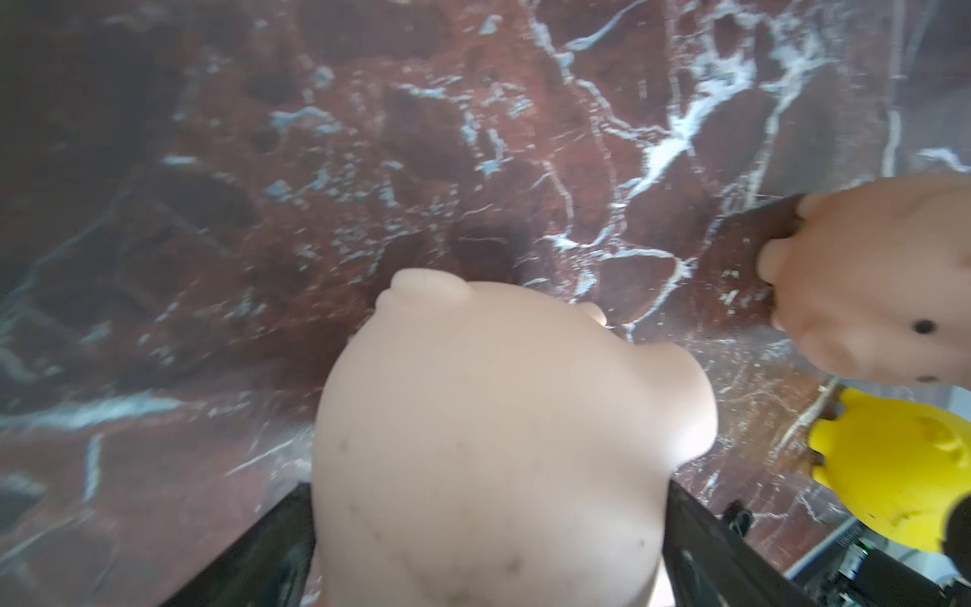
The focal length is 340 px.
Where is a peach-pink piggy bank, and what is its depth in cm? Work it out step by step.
Location: (868, 274)
Edges: (864, 185), (864, 380)
Apparent span = 380 - 185 = 195 px
Real span ≈ 10.7 cm
Distance = focal length · real span / apparent span = 340 · 10.7 / 195 = 18.7 cm
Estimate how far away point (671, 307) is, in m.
0.210
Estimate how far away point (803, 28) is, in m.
0.208
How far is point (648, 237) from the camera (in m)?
0.191
